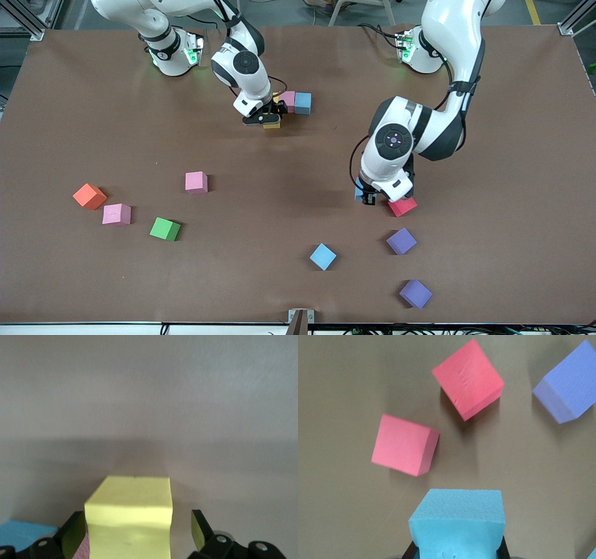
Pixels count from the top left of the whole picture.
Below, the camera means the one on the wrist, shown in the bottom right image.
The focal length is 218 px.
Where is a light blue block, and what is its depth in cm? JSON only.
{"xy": [458, 545], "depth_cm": 13.8}
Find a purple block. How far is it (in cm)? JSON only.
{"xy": [576, 388], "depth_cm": 23.9}
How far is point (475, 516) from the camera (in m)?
0.138
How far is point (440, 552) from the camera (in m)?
0.139
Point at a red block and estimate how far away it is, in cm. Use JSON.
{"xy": [468, 386], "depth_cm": 24.5}
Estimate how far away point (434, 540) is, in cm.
13.7
